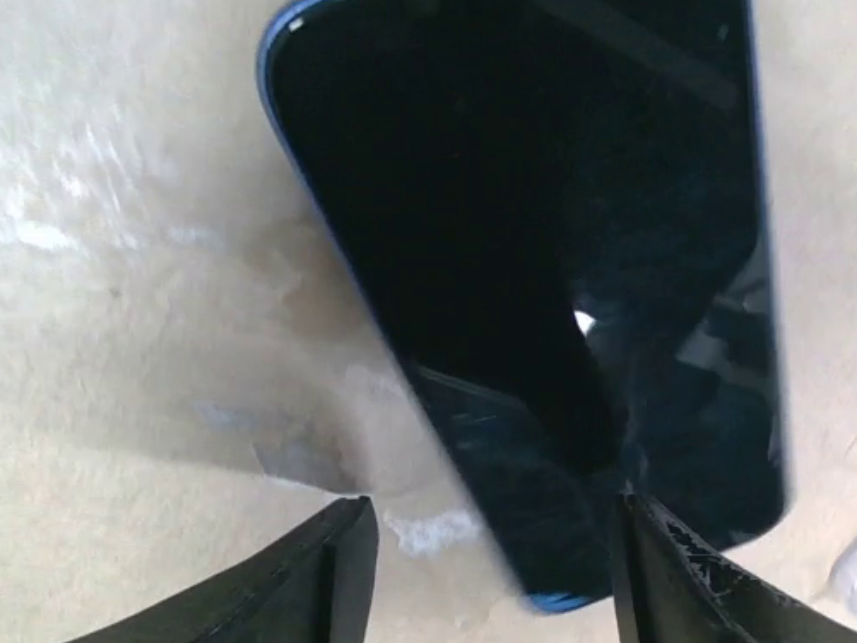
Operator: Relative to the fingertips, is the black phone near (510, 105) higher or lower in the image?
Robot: higher
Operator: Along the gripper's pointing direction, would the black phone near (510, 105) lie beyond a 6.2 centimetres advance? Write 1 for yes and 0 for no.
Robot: 0
